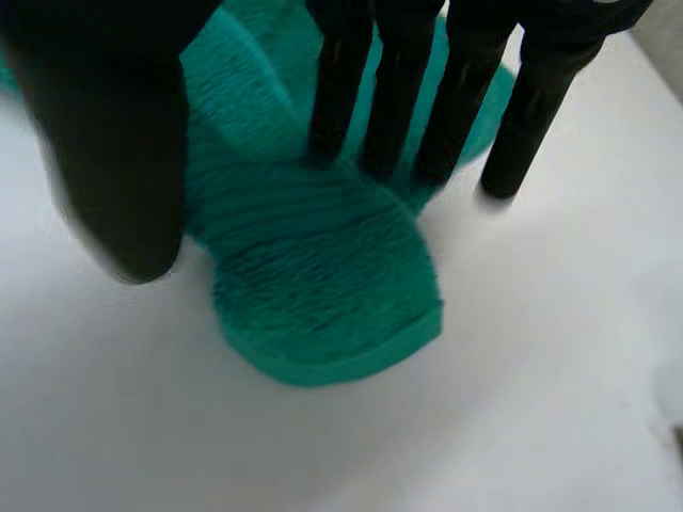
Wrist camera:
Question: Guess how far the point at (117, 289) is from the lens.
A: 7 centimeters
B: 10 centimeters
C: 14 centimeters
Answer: C: 14 centimeters

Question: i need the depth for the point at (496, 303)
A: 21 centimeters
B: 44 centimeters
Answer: A: 21 centimeters

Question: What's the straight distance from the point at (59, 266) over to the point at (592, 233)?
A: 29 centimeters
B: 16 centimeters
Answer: A: 29 centimeters

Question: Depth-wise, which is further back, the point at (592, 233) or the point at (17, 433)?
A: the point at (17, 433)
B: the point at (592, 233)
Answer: B: the point at (592, 233)

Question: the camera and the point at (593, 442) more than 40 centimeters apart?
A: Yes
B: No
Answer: B: No

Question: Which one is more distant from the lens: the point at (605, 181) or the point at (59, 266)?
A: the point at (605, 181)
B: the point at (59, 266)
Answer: A: the point at (605, 181)

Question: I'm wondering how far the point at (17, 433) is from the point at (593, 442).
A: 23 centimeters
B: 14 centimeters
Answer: A: 23 centimeters

